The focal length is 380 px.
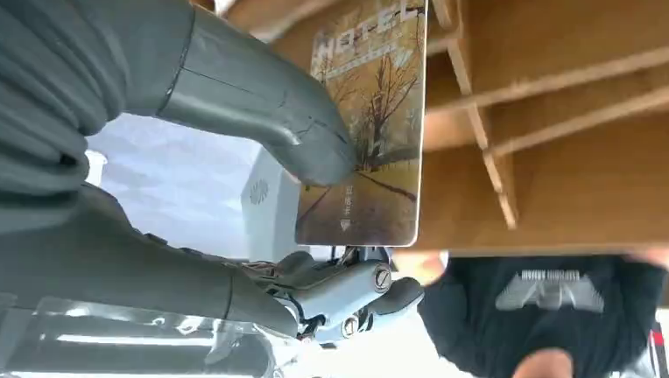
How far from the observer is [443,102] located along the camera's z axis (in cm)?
15.5

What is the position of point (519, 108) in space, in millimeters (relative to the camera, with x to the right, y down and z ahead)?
(83, -36, 166)

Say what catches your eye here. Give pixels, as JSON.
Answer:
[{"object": "hotel card", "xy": [369, 131]}]

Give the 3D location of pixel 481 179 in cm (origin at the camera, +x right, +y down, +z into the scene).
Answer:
(9.4, -0.6, 24.0)

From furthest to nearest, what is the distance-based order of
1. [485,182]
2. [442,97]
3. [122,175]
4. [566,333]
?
[122,175], [566,333], [485,182], [442,97]

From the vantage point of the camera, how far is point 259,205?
1360mm

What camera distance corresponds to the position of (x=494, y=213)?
228 mm

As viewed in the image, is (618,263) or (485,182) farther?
(618,263)

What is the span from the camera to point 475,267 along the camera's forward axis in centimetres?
82.4

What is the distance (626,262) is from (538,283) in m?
0.220

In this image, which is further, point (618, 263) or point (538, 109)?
point (618, 263)

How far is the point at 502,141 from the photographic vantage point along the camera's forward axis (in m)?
0.165

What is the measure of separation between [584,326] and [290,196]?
3.078 ft

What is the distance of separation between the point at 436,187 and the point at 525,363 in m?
0.689

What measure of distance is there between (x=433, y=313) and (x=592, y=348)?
13.75 inches

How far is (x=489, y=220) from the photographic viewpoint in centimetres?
22.9

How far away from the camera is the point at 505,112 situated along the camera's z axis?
0.554 feet

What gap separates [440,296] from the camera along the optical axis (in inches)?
30.45
